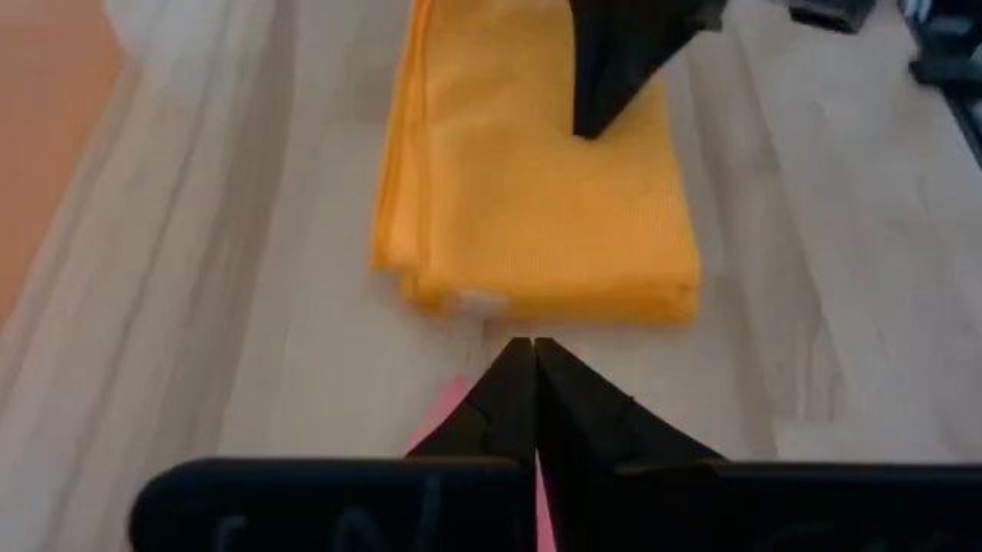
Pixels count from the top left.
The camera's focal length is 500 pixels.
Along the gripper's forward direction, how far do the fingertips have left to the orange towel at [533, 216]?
12.9 centimeters.
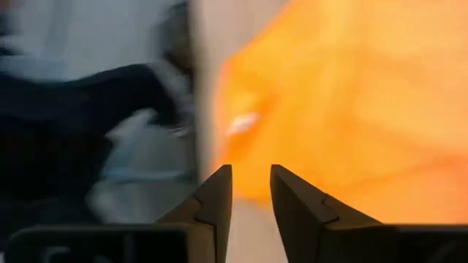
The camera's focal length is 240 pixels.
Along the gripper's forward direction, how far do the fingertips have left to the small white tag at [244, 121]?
12.6 centimeters.
